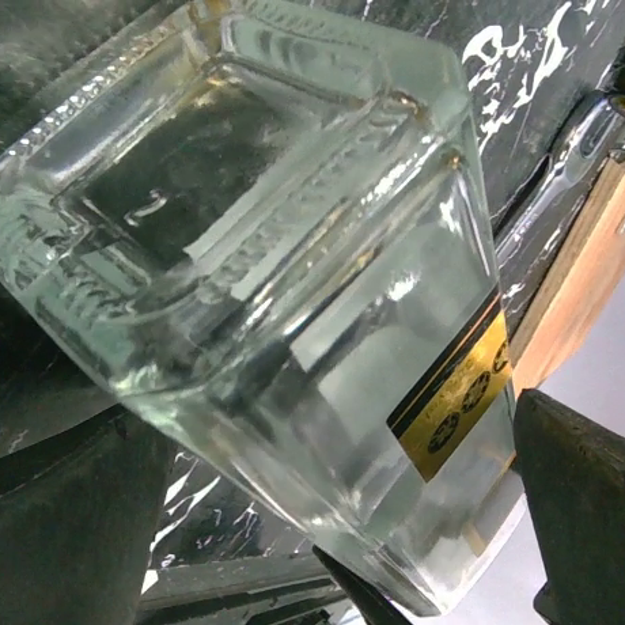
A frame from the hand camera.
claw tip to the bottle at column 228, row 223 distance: 3in
